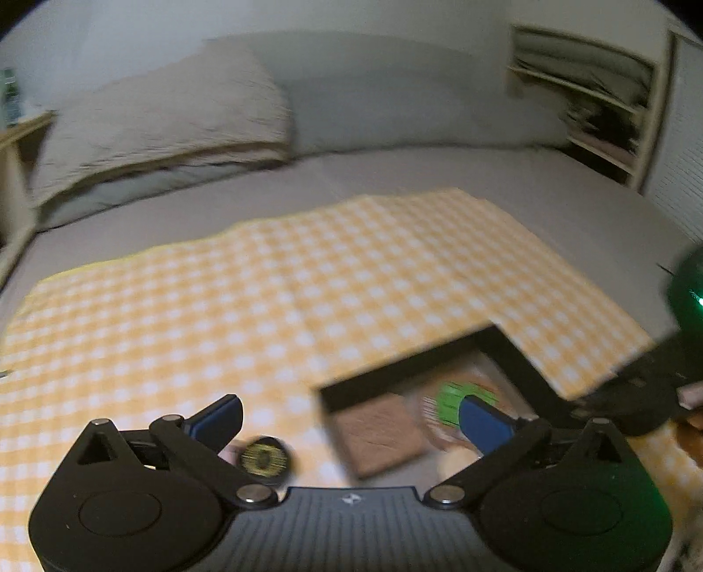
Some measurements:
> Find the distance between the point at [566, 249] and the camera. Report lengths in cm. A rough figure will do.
Approximately 56 centimeters.
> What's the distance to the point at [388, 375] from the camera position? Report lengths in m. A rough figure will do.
Approximately 0.29 meters.
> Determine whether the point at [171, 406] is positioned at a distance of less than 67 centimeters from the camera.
Yep.
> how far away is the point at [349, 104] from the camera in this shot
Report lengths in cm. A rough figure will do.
Approximately 83 centimeters.
